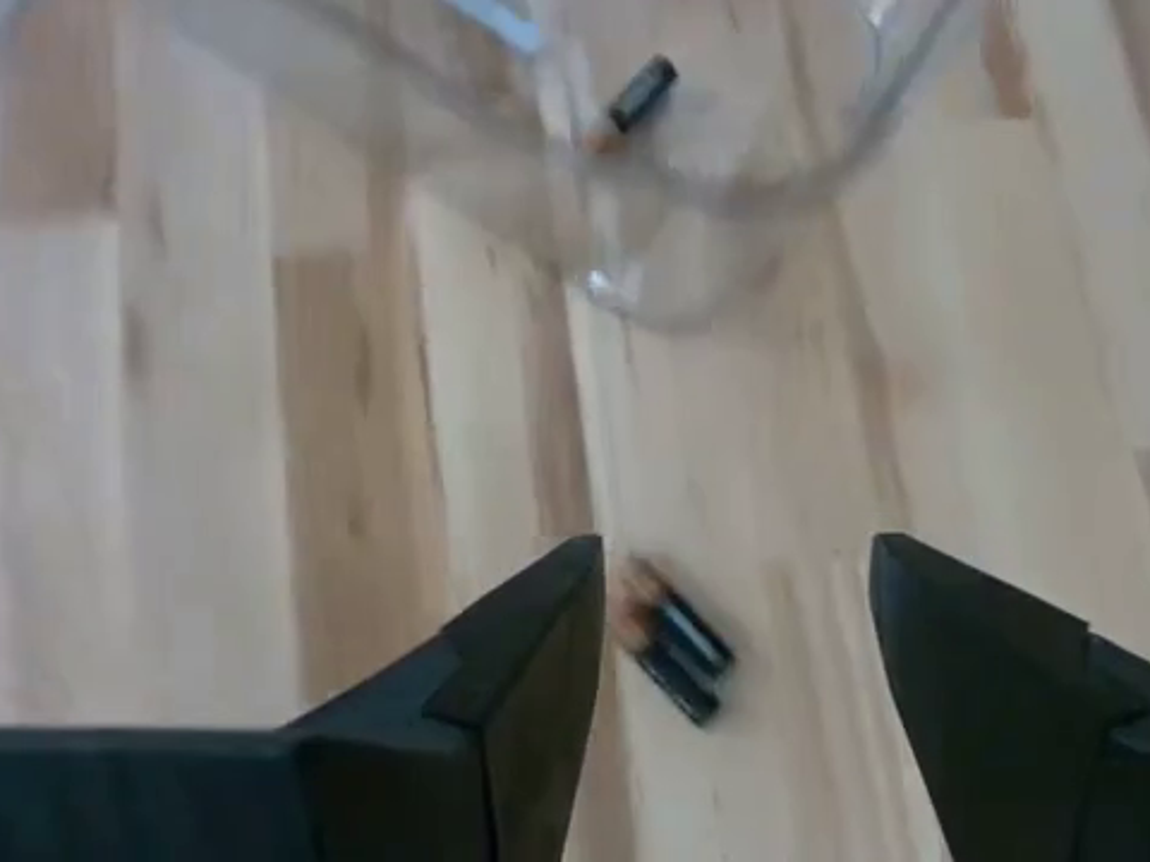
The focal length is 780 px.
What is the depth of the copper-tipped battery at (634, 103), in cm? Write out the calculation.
Physical size ≈ 4.2 cm
Edges: (590, 150), (673, 63)
Apparent size = sqrt((673 - 590)^2 + (150 - 63)^2) = 120 px
Depth = focal length * physical size / apparent size = 780 * 4.2 / 120 = 27.3 cm
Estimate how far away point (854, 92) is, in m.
0.28
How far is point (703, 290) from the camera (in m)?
0.26
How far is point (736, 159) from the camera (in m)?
0.27
